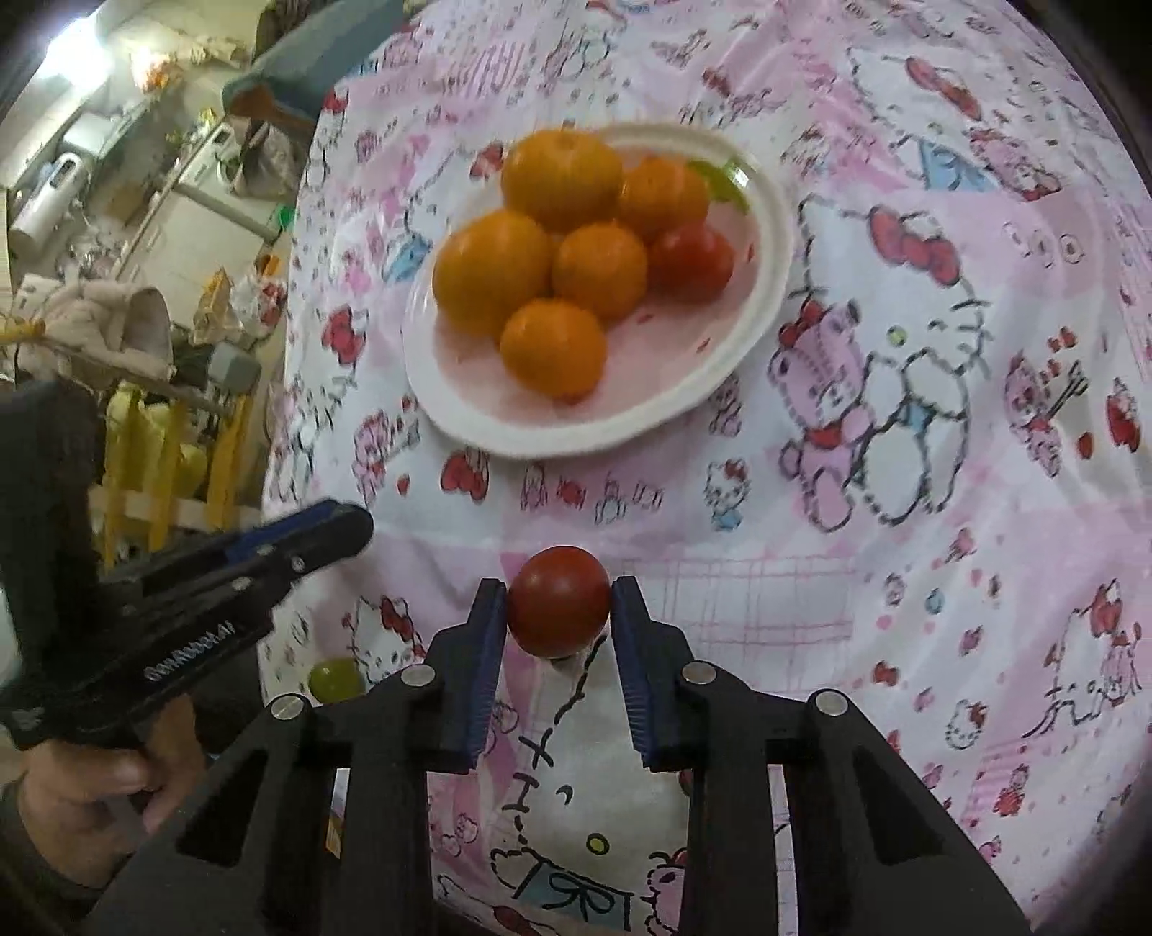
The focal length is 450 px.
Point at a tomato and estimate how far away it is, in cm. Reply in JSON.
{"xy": [559, 600], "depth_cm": 11.5}
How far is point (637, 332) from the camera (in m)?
0.18
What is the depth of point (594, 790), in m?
0.13
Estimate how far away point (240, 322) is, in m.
1.51
